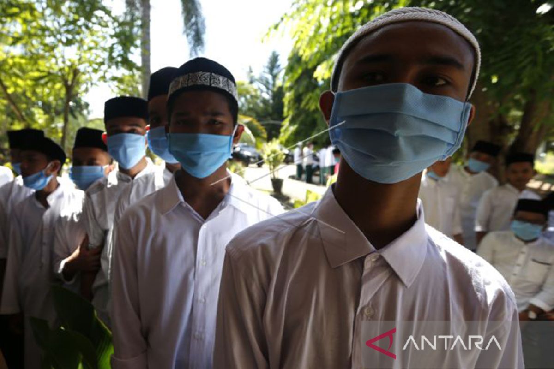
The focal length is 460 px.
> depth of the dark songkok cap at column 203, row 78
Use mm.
1029 mm.
